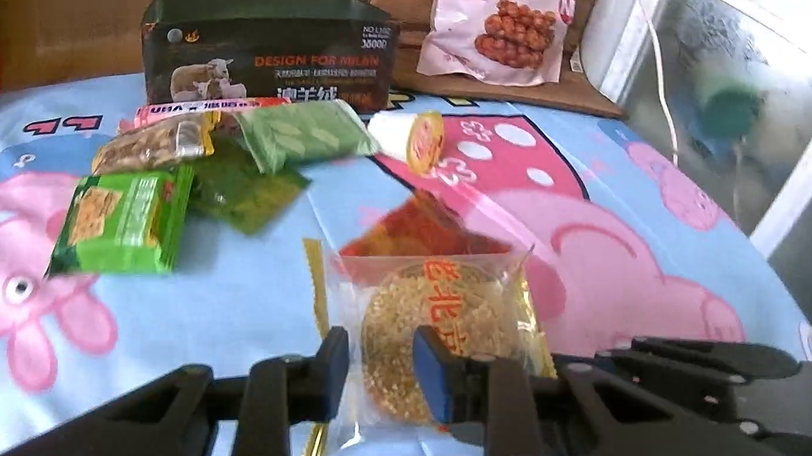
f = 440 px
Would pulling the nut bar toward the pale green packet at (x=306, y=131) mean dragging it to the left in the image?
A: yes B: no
B

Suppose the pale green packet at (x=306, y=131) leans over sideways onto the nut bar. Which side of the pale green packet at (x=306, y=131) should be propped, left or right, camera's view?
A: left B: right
A

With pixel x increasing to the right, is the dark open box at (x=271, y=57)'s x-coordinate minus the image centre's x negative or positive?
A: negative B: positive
A

